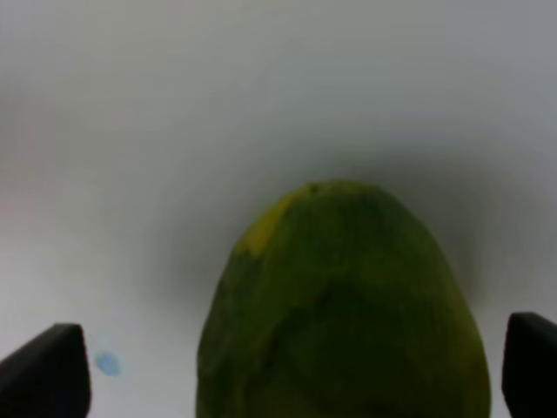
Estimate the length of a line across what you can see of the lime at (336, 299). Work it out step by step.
Actual size ≈ 5.9 cm
Edges: (214, 299), (464, 299)
Size in pixels = 464 − 214 = 250 px
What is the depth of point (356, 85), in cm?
14.2
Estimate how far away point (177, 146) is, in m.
0.15
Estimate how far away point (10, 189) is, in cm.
15.3
